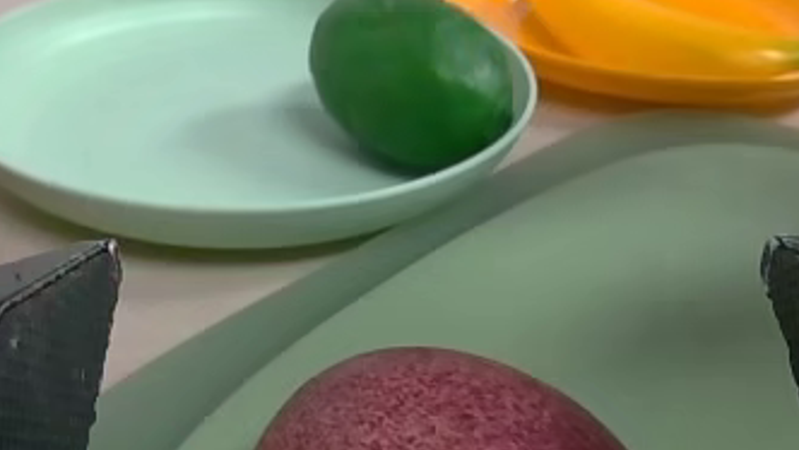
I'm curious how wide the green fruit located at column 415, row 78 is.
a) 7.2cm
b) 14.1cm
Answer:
a
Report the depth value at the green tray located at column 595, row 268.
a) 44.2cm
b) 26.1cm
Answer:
b
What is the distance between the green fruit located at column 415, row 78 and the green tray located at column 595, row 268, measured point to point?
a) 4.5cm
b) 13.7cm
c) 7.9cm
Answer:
c
